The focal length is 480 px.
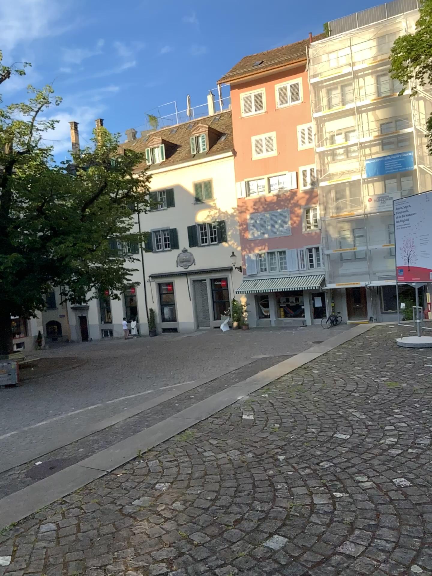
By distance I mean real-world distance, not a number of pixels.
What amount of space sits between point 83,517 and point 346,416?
235 cm

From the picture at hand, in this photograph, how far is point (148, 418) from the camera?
460cm

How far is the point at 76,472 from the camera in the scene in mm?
3242

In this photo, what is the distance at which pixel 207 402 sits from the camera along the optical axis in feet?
16.0

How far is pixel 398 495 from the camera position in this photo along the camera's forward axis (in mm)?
2658

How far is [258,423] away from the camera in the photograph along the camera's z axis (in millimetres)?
4086

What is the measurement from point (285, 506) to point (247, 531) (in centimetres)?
30

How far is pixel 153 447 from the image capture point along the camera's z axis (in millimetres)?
3682

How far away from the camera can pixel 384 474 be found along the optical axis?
291 cm

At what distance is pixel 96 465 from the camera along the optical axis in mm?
3344

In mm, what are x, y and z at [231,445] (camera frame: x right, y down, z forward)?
(125, 1224, 3600)

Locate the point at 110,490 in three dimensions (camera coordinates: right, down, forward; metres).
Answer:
(-0.65, 1.29, 2.97)

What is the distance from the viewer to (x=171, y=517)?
2596 millimetres

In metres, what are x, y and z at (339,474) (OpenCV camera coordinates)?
(0.76, 1.18, 2.95)
